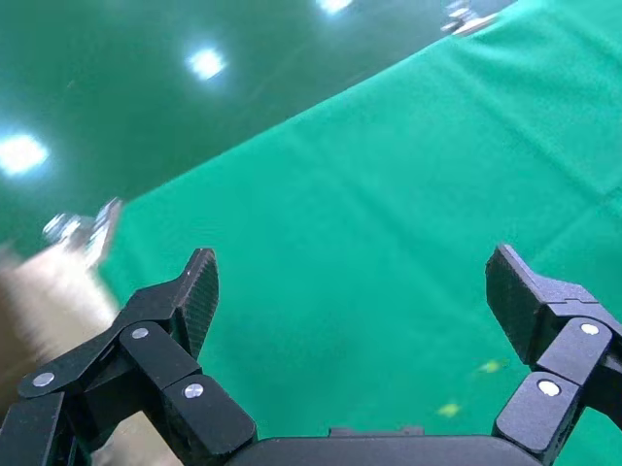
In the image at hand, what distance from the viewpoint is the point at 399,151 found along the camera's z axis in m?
0.522

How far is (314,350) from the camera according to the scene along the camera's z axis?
41.6 centimetres

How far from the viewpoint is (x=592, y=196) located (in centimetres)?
53.1

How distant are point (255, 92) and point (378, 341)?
33.2 centimetres

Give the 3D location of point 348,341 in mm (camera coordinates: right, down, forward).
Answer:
(38, 109, 424)

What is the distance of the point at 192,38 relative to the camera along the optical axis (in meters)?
0.547

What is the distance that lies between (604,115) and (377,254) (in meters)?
0.415

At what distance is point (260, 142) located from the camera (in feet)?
1.644

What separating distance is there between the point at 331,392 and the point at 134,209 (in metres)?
0.276

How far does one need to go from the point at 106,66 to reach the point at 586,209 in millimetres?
618

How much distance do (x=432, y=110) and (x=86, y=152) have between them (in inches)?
16.56

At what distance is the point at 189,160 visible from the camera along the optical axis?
0.480 meters

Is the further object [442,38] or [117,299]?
[442,38]

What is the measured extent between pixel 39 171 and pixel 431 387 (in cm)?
46.4

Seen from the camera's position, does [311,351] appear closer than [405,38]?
Yes

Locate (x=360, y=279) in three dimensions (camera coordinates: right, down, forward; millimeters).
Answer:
(53, 49, 451)

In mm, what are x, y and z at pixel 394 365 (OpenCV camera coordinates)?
(84, 133, 420)

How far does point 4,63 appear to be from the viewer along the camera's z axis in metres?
0.500

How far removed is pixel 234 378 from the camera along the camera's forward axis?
0.397 m

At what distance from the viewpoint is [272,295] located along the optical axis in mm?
433
